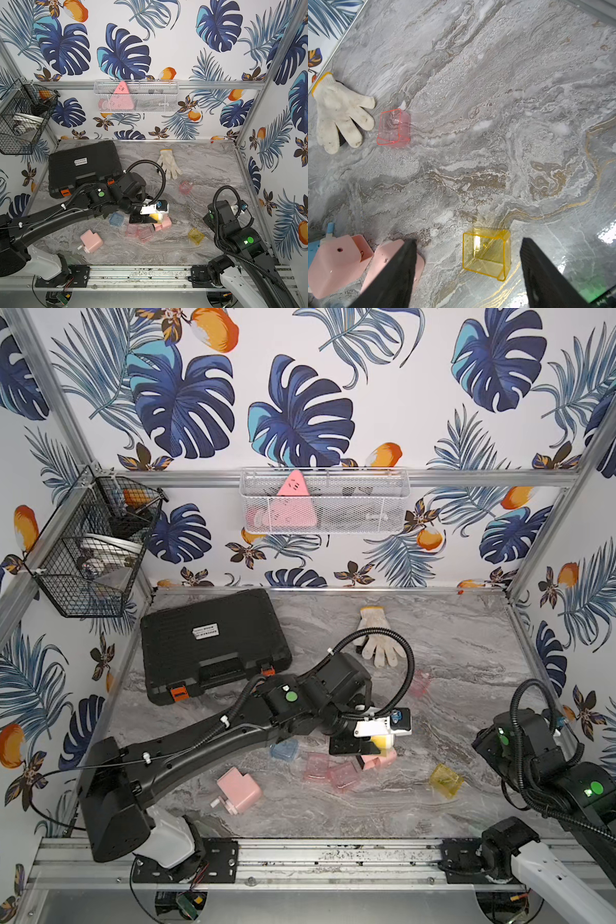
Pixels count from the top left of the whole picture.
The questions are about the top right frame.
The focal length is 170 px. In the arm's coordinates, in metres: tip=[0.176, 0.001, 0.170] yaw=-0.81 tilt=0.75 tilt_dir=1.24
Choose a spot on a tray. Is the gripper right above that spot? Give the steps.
Tray: pixel (486, 253)
Going straight down, the gripper lands at: (516, 210)
Gap right in the picture ≈ -0.046 m
Gap up in the picture ≈ -0.058 m
Picture right, in the arm's axes = (cos(yaw), sin(yaw)) = (cos(-0.81), sin(-0.81)) = (0.689, -0.724)
Picture up, in the arm's axes = (-sin(yaw), cos(yaw)) = (0.724, 0.689)
Move = gap right × picture right + gap up × picture up = -0.046 × (0.689, -0.724) + (-0.058) × (0.724, 0.689) = (-0.074, -0.007) m
New position = tip + move = (0.176, 0.001) + (-0.074, -0.007) = (0.102, -0.006) m
Distance to move = √((-0.074)² + (-0.007)²) = 0.074 m
Lined up (within 0.02 m)? 0.074 ≥ 0.02, so no
